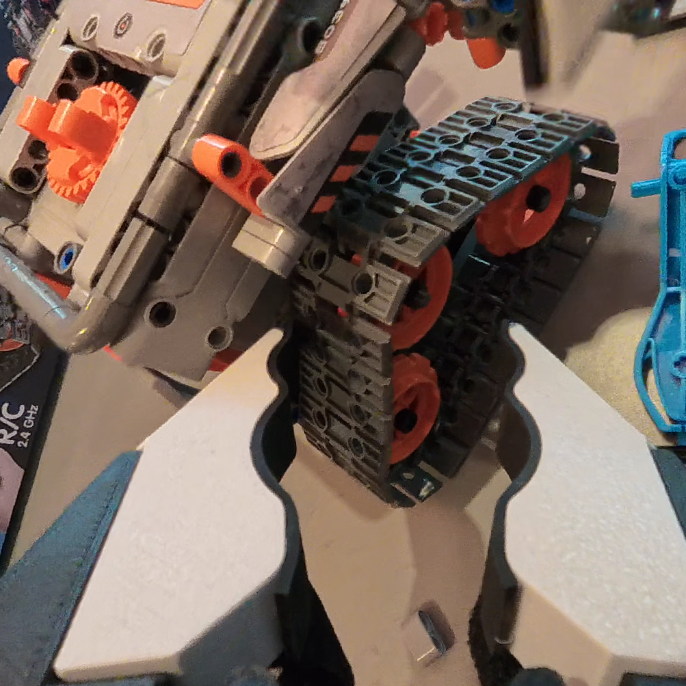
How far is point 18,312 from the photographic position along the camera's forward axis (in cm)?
30.9

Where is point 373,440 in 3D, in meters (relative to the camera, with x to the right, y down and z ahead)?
(0.008, 0.026, 0.139)

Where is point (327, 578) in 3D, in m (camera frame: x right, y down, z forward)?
(-0.005, 0.088, 0.198)

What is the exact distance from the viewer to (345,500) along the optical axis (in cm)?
20.4

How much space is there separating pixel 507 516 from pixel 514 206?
95mm

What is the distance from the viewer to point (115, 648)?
0.207 feet

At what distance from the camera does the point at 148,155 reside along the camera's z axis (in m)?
0.117

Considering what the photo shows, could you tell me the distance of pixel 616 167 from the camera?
161mm

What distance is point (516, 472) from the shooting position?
99 mm

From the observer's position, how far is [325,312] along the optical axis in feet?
0.431

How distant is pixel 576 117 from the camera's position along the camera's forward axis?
14.6cm

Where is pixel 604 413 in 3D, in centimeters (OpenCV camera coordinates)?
(4.8, 1.3, 9.5)

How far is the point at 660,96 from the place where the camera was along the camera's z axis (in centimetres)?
17.9
